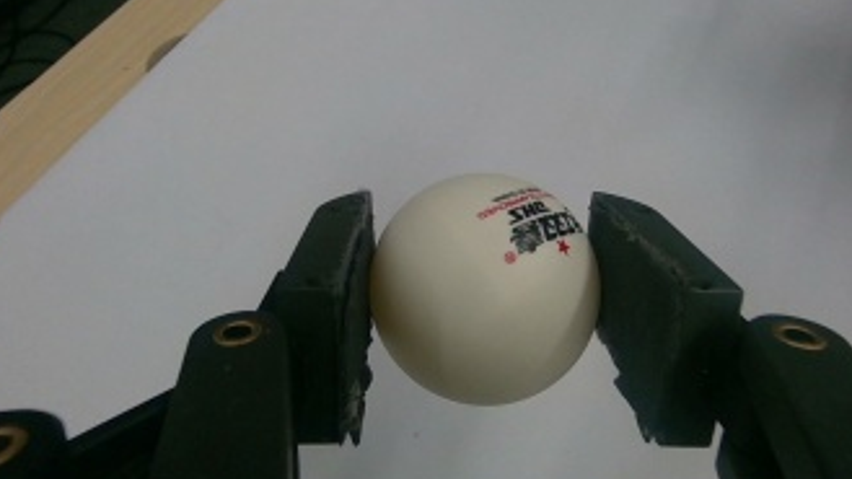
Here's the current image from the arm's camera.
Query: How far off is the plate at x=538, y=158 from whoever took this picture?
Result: There isn't a plate in this view.
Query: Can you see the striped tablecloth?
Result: nope
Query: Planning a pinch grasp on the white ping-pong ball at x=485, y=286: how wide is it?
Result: 3.3 centimetres
